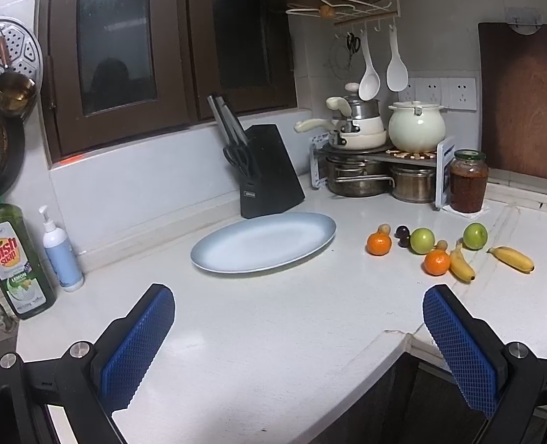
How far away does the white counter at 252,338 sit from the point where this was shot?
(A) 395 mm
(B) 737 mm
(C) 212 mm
(A) 395 mm
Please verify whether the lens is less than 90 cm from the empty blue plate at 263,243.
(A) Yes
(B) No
(A) Yes
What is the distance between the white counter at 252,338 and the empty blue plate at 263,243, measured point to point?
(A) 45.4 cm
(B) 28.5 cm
(B) 28.5 cm
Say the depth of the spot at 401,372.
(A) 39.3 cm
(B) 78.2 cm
(A) 39.3 cm
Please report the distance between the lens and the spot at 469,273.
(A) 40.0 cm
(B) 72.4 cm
(A) 40.0 cm
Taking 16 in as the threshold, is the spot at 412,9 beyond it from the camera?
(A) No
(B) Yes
(B) Yes
